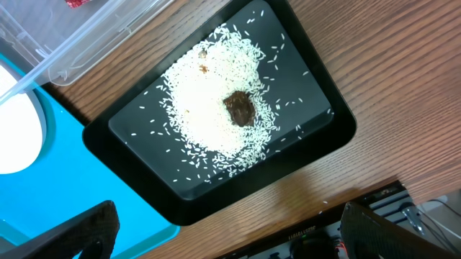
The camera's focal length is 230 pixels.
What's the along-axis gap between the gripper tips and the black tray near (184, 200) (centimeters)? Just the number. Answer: 20.6
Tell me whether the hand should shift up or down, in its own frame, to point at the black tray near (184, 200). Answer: down
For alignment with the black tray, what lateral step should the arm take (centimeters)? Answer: left 6.8
